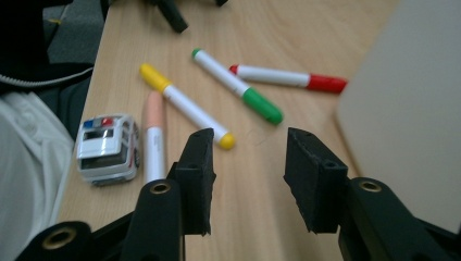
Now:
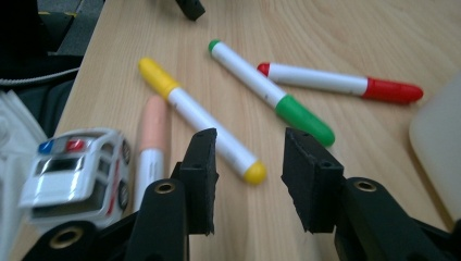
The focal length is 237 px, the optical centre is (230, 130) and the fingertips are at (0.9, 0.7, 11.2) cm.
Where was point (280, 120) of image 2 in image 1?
[246, 106]
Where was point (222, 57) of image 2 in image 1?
[202, 61]
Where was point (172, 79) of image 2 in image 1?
[165, 79]
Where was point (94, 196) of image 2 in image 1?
[121, 153]
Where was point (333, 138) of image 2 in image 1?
[282, 117]
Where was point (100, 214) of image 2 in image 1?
[125, 165]
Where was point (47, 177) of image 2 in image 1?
[91, 142]
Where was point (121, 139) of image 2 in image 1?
[133, 121]
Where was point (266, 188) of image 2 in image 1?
[236, 152]
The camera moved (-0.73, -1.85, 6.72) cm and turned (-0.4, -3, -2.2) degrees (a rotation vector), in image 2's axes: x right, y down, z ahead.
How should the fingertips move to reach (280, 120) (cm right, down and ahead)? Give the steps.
In image 1: (246, 106)
Lens distortion: small
With the camera's turn undone = (246, 106) rotated by (0.4, 3, 2.2) degrees = (259, 105)
Disparity in x = 259 − 280 = -21 px
Pixels from centre = 259 − 230 = 29 px
Depth = (focal length × move right − pixels from centre × move ahead) / disparity = (237 × (-0.73) − 29 × 6.72) / (-21) = (-173.01 − 194.88) / (-21) = -367.89 / (-21) = 17.5 cm
Right of the camera = (x − centre x) × depth / focal length = (280 − 230) × 17.5 / 237 = 3.7 cm
Down from the camera = (y − centre y) × depth / focal length = (120 − 130) × 17.5 / 237 = -0.7 cm
From the fingertips = (right, down, depth) − fingertips = (3.7, -0.7, 17.5) − (0.9, 0.7, 11.2) = (2.8, -1.4, 6.3) cm
If I closed now, would that point be between the fingertips? no
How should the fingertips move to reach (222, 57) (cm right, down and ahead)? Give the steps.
In image 1: (202, 61)
Lens distortion: small
With the camera's turn undone = (202, 61) rotated by (0.4, 3, 2.2) degrees = (217, 59)
Disparity in x = 217 − 222 = -5 px, too small to triangulate
Estimated depth ≈ 20.0 cm
Right of the camera = (x − centre x) × depth / focal length = (222 − 230) × 20.0 / 237 = -0.7 cm
Down from the camera = (y − centre y) × depth / focal length = (57 − 130) × 20.0 / 237 = -6.2 cm
From the fingertips = (right, down, depth) − fingertips = (-0.7, -6.2, 20.0) − (0.9, 0.7, 11.2) = (-1.6, -6.9, 8.8) cm
If I closed now, would that point be between the fingertips? no
